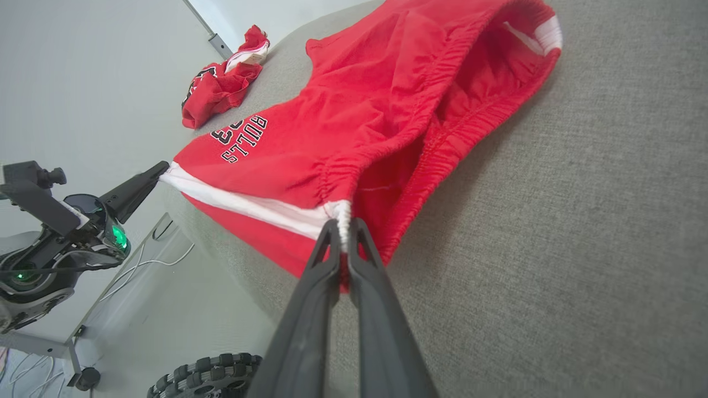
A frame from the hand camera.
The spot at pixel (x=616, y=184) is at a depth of 3.7 inches.
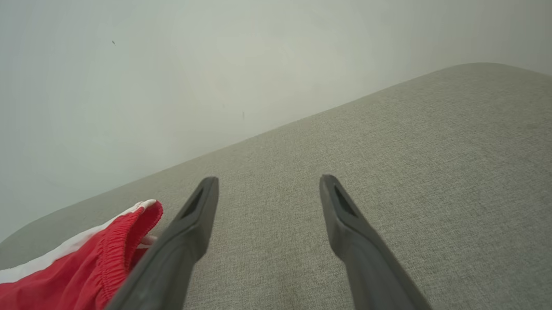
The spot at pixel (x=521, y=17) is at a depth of 19.4 inches.
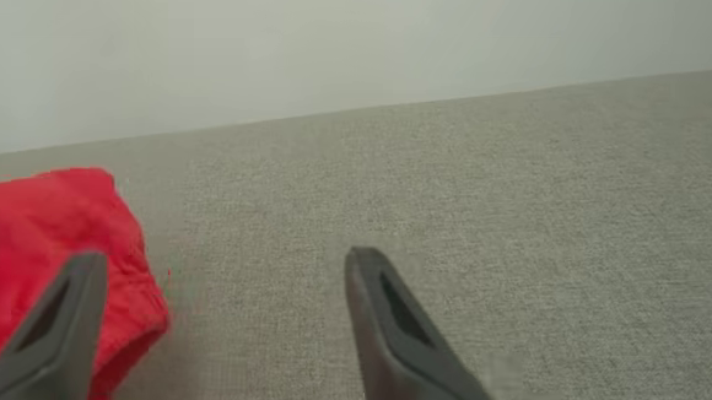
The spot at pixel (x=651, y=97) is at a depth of 16.1 inches.
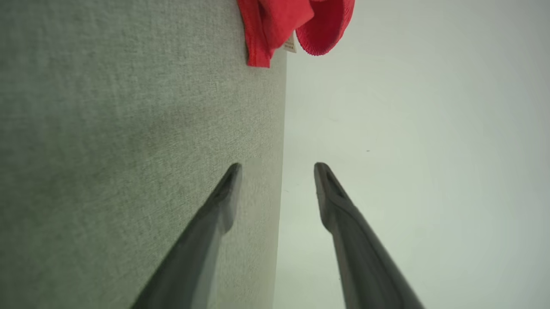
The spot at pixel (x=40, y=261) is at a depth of 3.0 inches.
